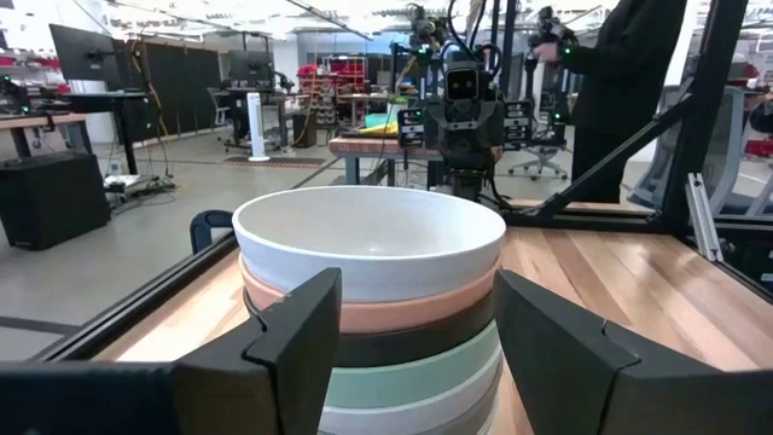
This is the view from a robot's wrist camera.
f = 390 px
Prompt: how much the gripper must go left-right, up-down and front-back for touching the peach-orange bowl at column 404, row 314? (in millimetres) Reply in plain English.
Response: 4 mm to the left, 40 mm down and 48 mm forward from the fingertips.

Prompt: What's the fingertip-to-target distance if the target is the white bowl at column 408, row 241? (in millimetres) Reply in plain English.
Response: About 180 mm from the white bowl at column 408, row 241.

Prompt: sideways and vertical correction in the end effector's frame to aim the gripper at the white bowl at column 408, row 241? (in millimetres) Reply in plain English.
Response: Aligning the claw with the white bowl at column 408, row 241 in the tool frame takes 4 mm to the right and 57 mm down.

